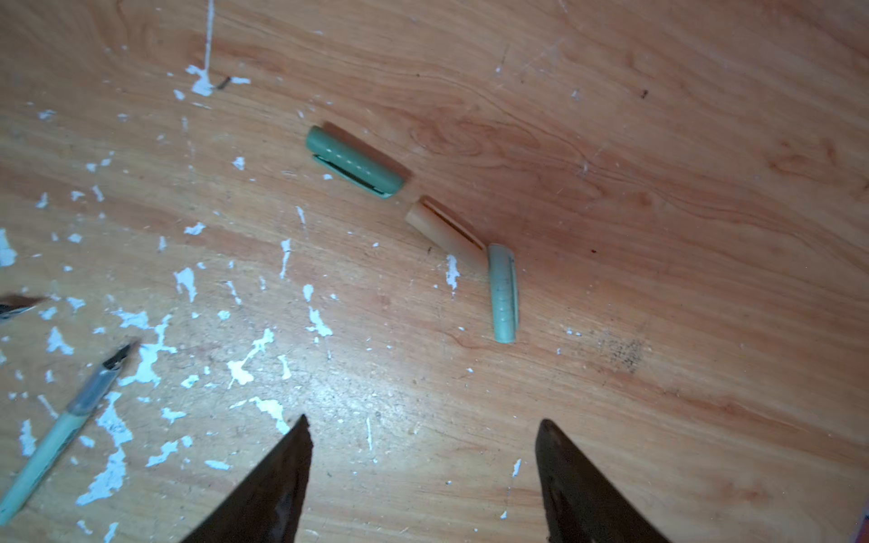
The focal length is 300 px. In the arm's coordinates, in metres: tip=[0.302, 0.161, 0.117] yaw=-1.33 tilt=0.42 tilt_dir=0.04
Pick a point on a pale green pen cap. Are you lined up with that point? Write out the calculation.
Pale green pen cap: pixel (502, 259)
Spot straight below the gripper: (412, 340)
Gap right in the picture ≈ 0.055 m
Gap up in the picture ≈ 0.050 m
Picture right, in the arm's axes = (cos(yaw), sin(yaw)) = (cos(-1.33), sin(-1.33)) = (0.238, -0.971)
Picture up, in the arm's axes = (-sin(yaw), cos(yaw)) = (0.971, 0.238)
Move = gap right × picture right + gap up × picture up = 0.055 × (0.238, -0.971) + 0.050 × (0.971, 0.238) = (0.062, -0.042) m
New position = tip + move = (0.302, 0.161) + (0.062, -0.042) = (0.364, 0.119) m
Distance to move = √(0.062² + (-0.042)²) = 0.075 m
Lined up (within 0.02 m)? 0.075 ≥ 0.02, so no
